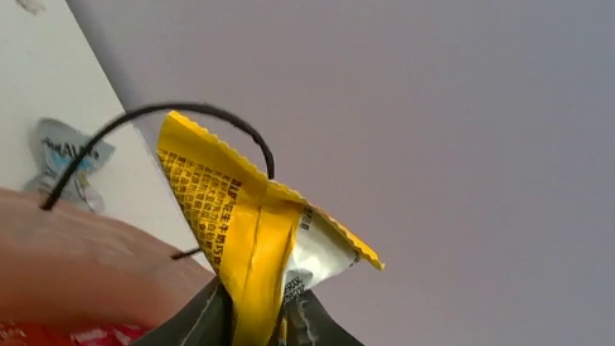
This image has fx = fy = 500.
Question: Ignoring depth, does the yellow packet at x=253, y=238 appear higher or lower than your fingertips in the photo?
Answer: Higher.

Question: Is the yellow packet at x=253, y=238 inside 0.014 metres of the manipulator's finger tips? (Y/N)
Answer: N.

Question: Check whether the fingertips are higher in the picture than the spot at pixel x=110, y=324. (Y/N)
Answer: Y.

